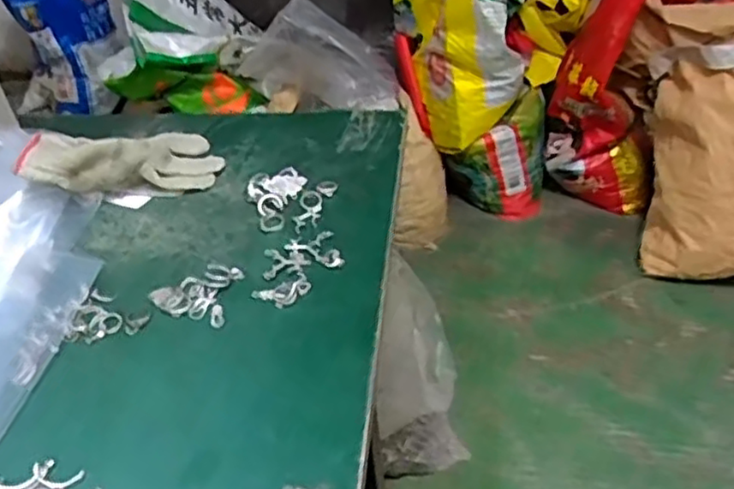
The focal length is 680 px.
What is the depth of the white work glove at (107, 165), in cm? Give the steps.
Edges: (15, 161), (225, 164)
Real size ≈ 21.3 cm
Size in the image = √((225 − 15)² + (164 − 161)²) = 210 px
Depth = focal length × real size ÷ size in the image = 680 × 21.3 ÷ 210 = 69.0 cm
